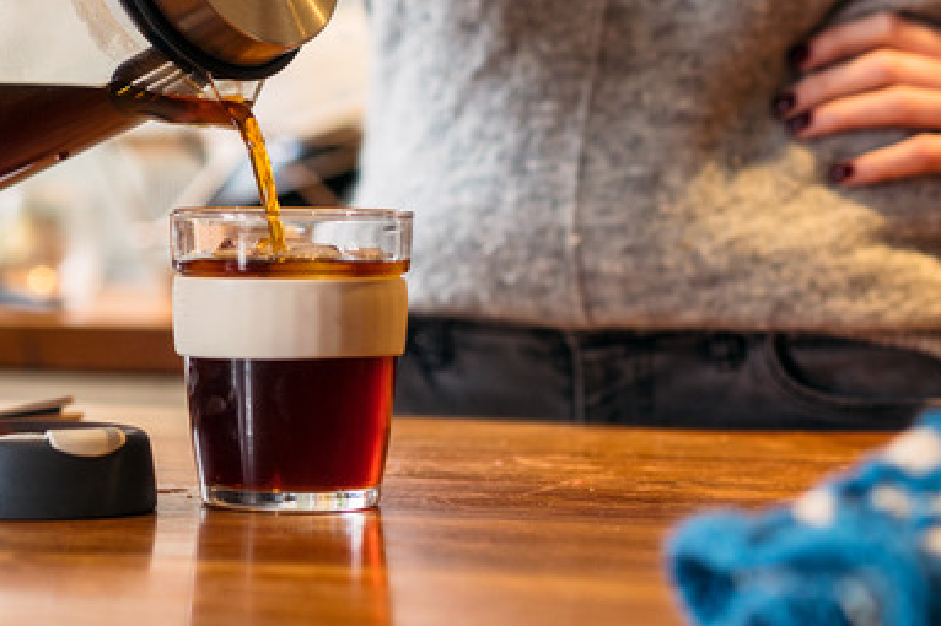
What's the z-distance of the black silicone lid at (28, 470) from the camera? 95.0 centimetres.
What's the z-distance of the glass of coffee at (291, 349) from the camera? 97.4 centimetres.
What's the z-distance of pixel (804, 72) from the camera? 134.9 centimetres.
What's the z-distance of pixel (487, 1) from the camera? 136.5 centimetres.
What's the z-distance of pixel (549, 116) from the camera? 134.8 centimetres.
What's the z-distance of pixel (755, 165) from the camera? 133.6 centimetres.
